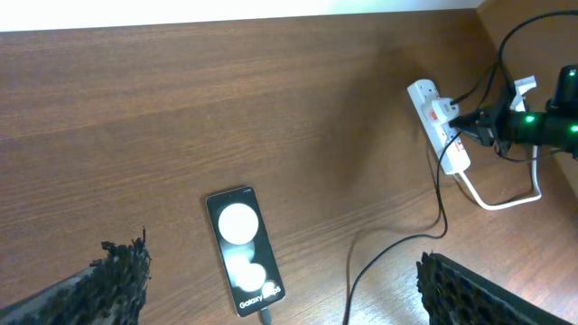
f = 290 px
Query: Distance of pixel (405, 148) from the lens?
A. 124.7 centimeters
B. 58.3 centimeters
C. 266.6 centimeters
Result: B. 58.3 centimeters
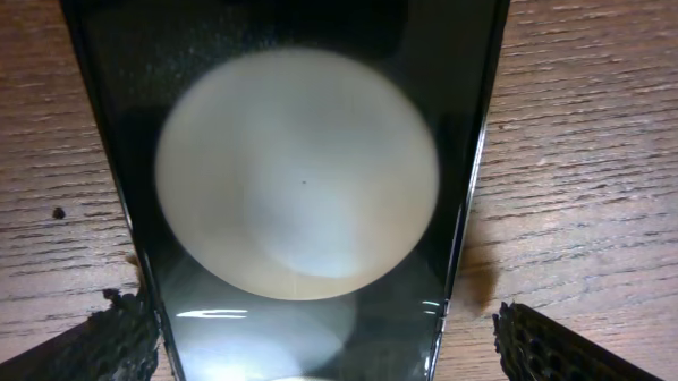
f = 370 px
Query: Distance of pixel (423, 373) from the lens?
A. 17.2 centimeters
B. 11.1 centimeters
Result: B. 11.1 centimeters
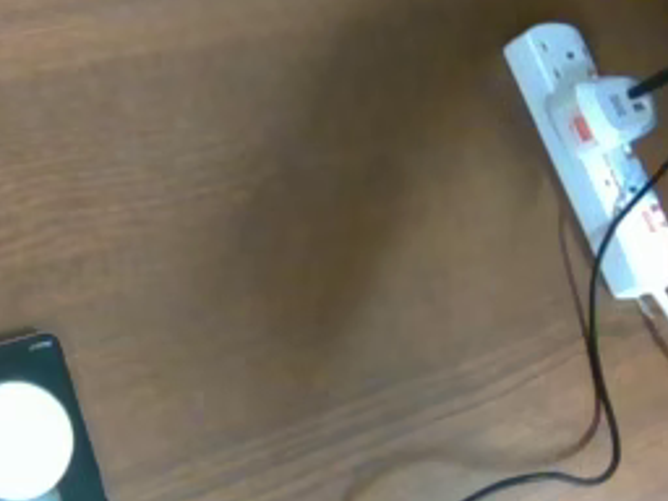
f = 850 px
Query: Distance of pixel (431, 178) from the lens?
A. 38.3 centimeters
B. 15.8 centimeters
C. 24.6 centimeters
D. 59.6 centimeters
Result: D. 59.6 centimeters
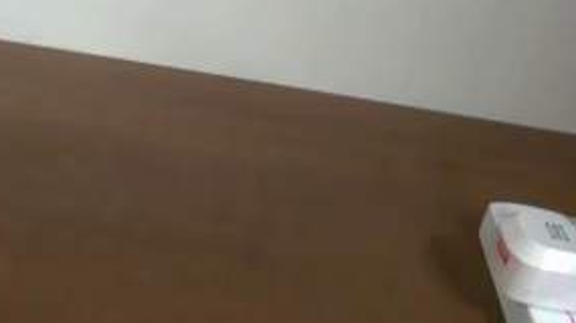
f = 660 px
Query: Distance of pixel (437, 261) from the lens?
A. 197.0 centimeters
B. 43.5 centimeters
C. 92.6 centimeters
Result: B. 43.5 centimeters
